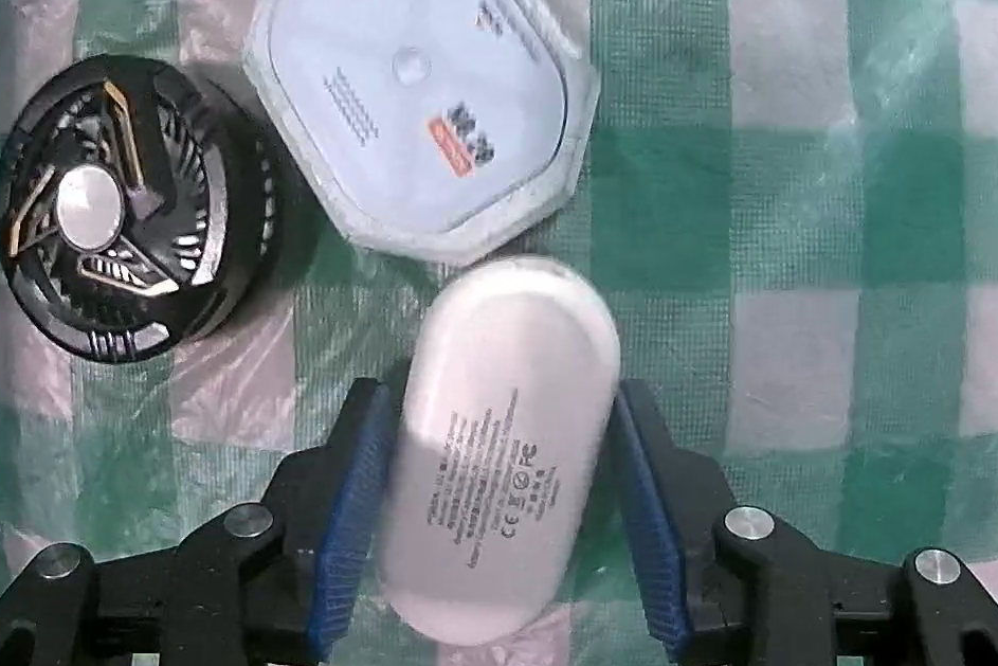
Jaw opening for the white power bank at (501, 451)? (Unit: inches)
Best guess: 1.4 inches.
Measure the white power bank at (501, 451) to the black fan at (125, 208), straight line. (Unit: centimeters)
Straight line: 7.9 centimeters.
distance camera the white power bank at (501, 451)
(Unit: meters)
It's roughly 0.108 meters from the lens.
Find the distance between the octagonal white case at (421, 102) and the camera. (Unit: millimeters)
About 110 millimeters from the camera.
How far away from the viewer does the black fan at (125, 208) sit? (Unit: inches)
It's 4.1 inches away.
